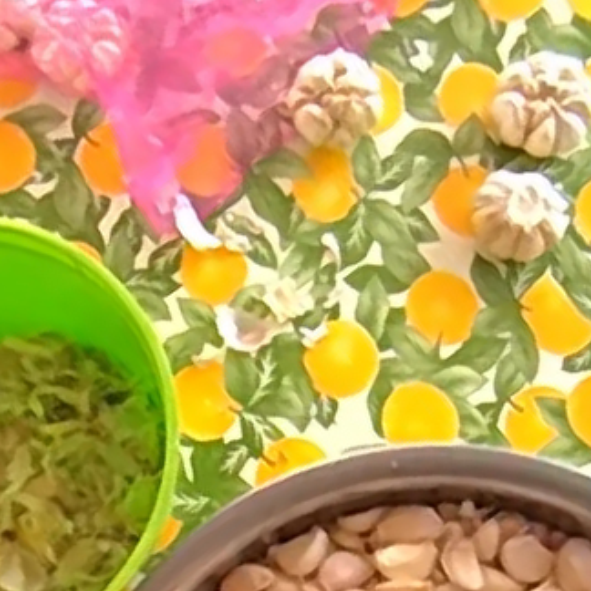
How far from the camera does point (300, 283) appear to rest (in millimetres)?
717

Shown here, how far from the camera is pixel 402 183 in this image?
0.737m

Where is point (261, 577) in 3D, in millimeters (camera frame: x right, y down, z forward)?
(-18, 147, 581)

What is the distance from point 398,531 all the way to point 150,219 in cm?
26.5

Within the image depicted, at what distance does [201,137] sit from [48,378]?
0.607 ft

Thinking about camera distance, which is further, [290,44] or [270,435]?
[290,44]

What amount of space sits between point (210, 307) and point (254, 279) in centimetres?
3.2

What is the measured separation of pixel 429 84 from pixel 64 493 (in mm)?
354

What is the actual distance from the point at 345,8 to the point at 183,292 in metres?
0.220

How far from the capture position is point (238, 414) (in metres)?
0.692

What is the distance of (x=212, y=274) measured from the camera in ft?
2.356

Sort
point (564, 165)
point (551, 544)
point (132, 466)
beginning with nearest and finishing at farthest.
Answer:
point (551, 544)
point (132, 466)
point (564, 165)

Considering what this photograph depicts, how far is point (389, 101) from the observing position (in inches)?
29.63

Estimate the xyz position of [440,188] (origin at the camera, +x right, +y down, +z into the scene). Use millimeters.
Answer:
(93, -68, 737)

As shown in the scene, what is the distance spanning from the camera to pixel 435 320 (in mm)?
711

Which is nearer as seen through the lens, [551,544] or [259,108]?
[551,544]

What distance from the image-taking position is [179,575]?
553 mm

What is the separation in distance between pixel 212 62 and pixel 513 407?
297 mm

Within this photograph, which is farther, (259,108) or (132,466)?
(259,108)

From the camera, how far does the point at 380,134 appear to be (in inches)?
29.49

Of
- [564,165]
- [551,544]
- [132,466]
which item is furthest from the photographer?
[564,165]

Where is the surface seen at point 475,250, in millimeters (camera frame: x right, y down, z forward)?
(114, -28, 723)

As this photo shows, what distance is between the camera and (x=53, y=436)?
0.650m
